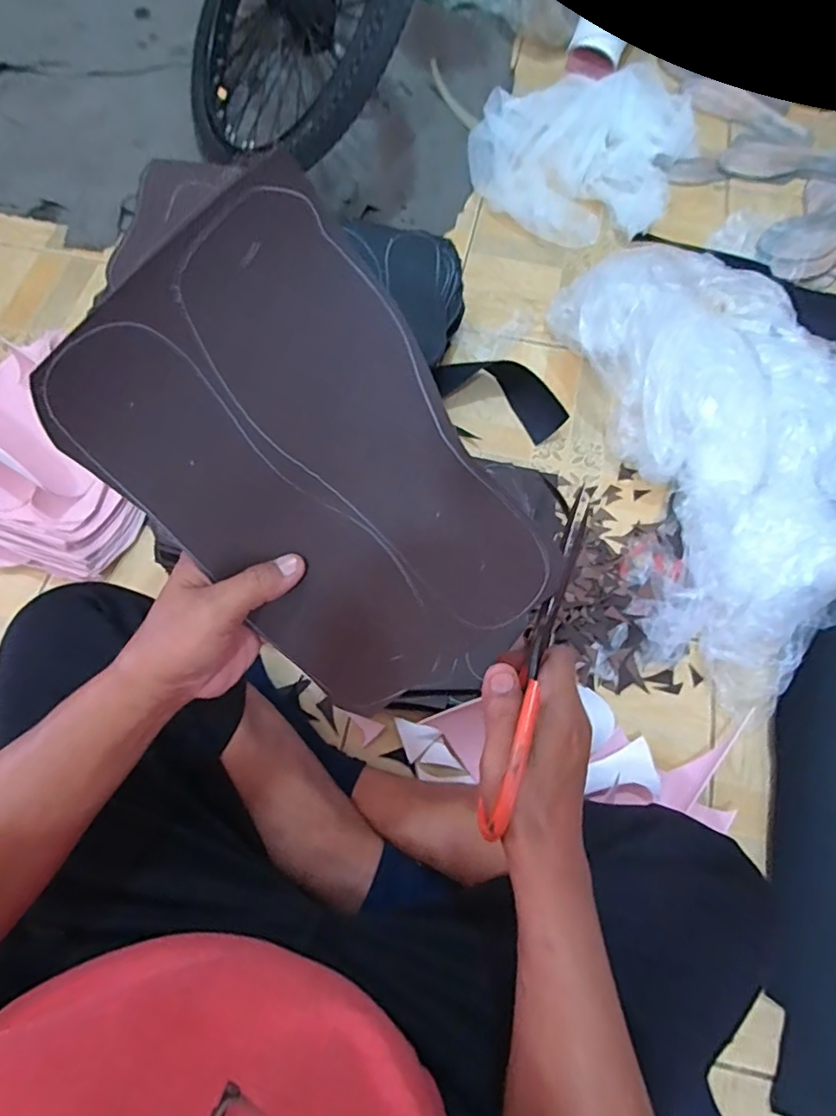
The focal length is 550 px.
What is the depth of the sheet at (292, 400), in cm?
31.1
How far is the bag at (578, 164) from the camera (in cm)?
91.3
